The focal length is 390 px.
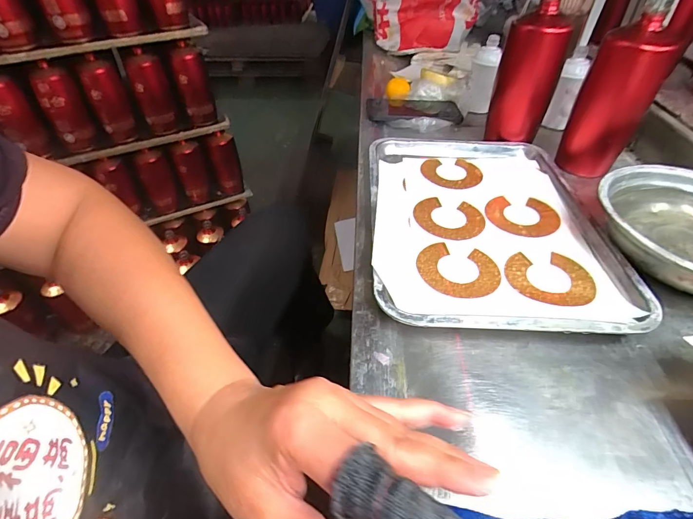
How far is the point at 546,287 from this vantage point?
0.38 metres

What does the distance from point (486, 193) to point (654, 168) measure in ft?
0.64

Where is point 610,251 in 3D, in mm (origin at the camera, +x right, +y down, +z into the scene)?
(279, -8, 406)

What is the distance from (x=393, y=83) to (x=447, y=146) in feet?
0.80

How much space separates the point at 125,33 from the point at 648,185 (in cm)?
101.2

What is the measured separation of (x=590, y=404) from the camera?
299 millimetres

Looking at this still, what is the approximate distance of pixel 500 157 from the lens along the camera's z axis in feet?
1.88

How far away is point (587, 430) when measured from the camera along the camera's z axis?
11.19 inches

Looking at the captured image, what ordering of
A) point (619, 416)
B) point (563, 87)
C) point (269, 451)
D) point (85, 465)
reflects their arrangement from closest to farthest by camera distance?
point (269, 451) < point (85, 465) < point (619, 416) < point (563, 87)

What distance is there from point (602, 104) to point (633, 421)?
410 millimetres

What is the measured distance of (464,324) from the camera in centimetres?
32.8

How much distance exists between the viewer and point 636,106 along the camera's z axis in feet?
1.63

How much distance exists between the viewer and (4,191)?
237mm

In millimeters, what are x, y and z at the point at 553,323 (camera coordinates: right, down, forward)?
(178, 55, 330)

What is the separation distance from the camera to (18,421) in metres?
0.19

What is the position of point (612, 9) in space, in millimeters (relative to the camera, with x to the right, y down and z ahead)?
(480, -452, 695)

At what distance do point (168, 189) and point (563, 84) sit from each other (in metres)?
0.98

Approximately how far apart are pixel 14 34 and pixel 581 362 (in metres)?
1.07

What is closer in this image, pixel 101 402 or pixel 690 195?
pixel 101 402

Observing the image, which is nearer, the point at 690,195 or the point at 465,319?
the point at 465,319

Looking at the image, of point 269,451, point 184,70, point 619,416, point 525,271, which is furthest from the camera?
point 184,70

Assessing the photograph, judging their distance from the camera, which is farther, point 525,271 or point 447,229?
point 447,229

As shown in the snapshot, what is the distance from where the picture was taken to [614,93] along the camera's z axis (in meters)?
0.49
